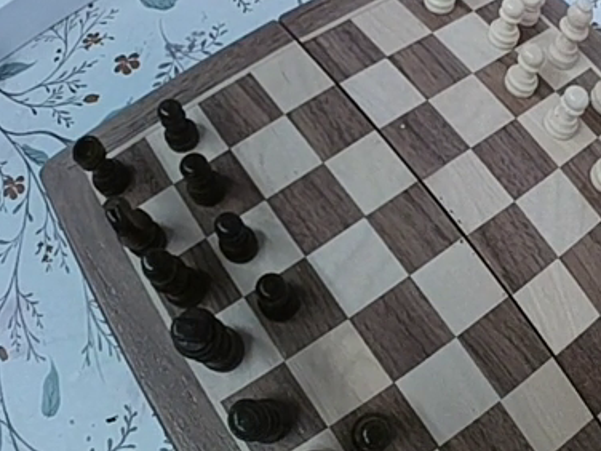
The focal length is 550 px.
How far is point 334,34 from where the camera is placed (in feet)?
0.850

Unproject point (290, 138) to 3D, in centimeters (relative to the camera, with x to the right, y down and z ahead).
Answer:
(-0.5, -3.9, 23.9)

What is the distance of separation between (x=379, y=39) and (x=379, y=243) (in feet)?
0.349

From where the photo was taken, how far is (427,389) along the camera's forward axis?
0.196 meters

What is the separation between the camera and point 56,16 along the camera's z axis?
0.310 metres

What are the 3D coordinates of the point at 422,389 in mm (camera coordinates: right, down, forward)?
(47, 62, 196)

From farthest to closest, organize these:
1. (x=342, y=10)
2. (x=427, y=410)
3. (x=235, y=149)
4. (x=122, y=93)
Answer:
(x=122, y=93), (x=342, y=10), (x=235, y=149), (x=427, y=410)

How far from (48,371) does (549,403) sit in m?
0.221

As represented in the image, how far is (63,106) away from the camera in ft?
0.947

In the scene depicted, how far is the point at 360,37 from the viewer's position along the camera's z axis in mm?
258

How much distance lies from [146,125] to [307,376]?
0.137 meters

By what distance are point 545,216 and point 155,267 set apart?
0.523ft

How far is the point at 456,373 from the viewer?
197mm

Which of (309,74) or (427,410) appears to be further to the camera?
(309,74)

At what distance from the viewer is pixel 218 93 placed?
0.251 meters

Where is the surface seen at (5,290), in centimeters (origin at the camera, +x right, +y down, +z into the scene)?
(-15.1, 3.3, 25.0)

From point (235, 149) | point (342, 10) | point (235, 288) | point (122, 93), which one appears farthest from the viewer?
point (122, 93)

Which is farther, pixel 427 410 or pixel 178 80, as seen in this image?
pixel 178 80

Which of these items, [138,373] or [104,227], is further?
[104,227]

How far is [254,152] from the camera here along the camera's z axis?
0.238 m

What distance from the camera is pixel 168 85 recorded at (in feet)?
0.838

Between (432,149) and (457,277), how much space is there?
5.8cm

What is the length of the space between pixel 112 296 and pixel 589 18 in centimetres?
24.4
